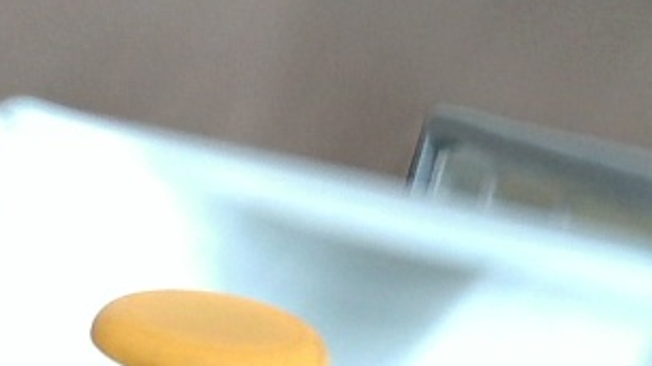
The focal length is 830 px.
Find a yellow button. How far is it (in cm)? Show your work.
Location: (204, 349)
Edges: (103, 352), (326, 352)
Apparent span = 326 - 103 = 223 px
Physical span ≈ 3.6 cm
Depth = focal length * physical span / apparent span = 830 * 3.6 / 223 = 13.4 cm
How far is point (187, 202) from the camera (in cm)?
28.1
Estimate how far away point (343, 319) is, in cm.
30.7
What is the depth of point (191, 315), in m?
0.14
